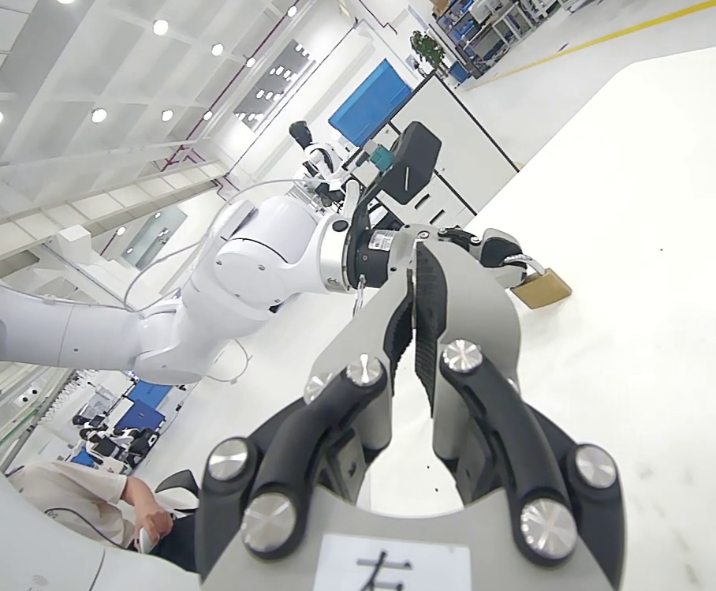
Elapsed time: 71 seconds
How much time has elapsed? 71 seconds have elapsed.
Nearer to camera: the point at [239, 170], or the spot at [543, 287]? The spot at [543, 287]
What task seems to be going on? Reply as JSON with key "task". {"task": "handling a small object over a white table with a robot arm"}
Give me the depth of the point at [526, 95]. Approx. 11.6 feet
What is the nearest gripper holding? Nothing
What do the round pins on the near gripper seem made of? Shiny metal
